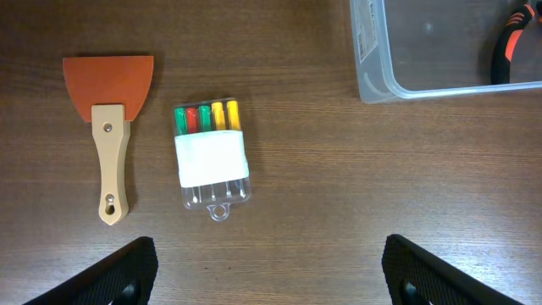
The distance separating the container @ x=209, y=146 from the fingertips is 7.8 in.
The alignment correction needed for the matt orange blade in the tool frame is 7.0 in to the left and 0.5 in up.
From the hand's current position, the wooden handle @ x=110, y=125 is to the left.
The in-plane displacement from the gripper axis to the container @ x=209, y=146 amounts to 2.5 in to the left and 1.8 in down.
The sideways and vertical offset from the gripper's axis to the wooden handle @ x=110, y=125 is 6.8 in to the left and 1.2 in down.
